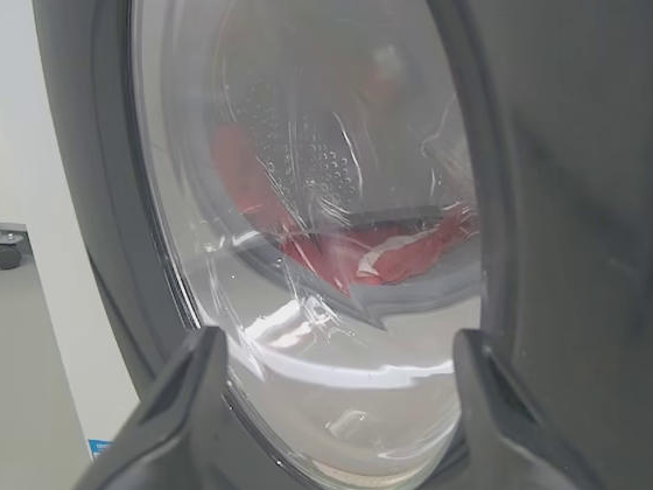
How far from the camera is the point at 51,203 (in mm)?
459

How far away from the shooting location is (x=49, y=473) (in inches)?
24.28

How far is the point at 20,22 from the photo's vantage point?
0.387m

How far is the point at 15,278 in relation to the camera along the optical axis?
3.303 ft

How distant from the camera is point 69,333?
1.743 feet

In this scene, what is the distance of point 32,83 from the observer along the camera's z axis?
40.7cm

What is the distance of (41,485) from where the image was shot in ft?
1.963

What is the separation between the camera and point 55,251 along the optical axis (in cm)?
48.3
